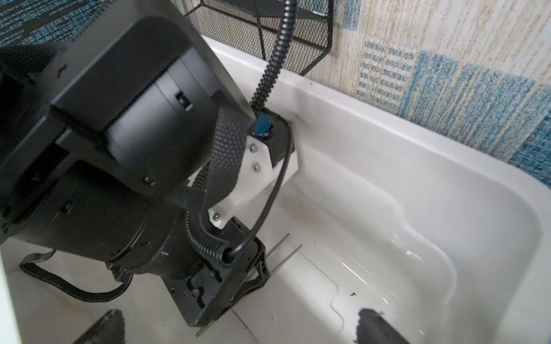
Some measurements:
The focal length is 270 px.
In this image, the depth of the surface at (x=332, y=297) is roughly 0.28 m.
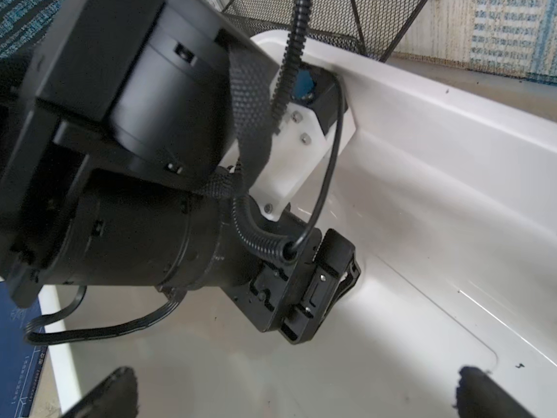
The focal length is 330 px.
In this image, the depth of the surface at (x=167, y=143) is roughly 0.12 m.
